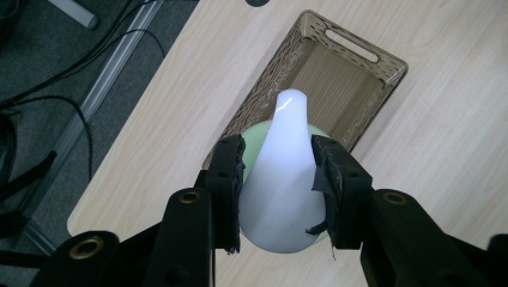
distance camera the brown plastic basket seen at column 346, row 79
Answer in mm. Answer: 404 millimeters
